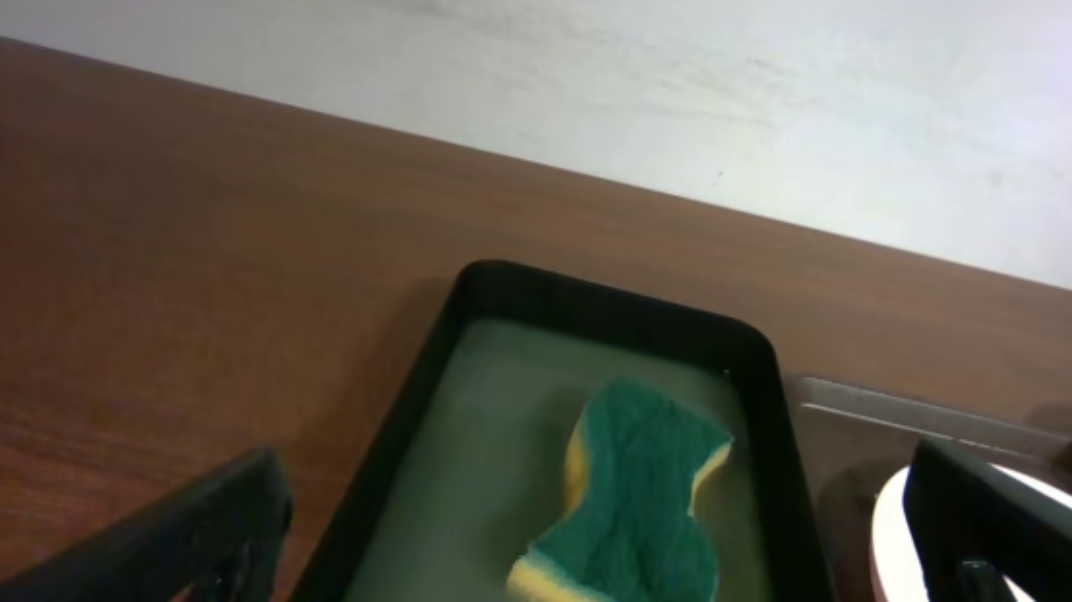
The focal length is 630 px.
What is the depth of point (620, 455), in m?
0.28
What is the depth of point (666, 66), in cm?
57.7
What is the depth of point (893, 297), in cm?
56.1
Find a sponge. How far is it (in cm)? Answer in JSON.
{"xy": [627, 552], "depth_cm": 24.1}
